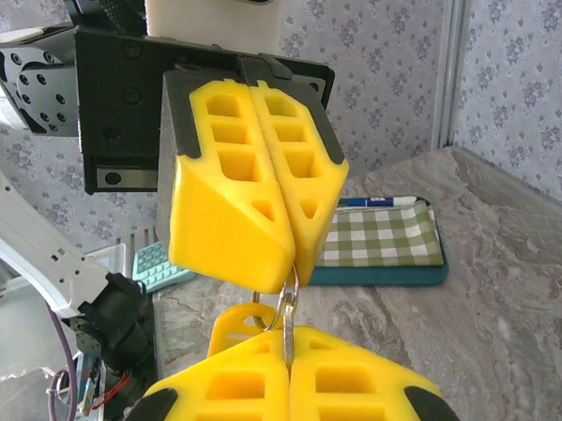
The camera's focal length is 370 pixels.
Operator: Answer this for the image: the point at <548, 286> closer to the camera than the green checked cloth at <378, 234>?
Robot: Yes.
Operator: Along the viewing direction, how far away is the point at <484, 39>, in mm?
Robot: About 718 millimeters.
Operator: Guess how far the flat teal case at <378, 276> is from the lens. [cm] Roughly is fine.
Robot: About 58 centimeters.
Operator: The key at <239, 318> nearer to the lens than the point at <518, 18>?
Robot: Yes.
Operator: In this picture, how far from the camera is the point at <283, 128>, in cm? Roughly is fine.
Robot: About 11 centimeters.
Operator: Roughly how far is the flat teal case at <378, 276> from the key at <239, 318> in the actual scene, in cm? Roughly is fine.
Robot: About 51 centimeters.
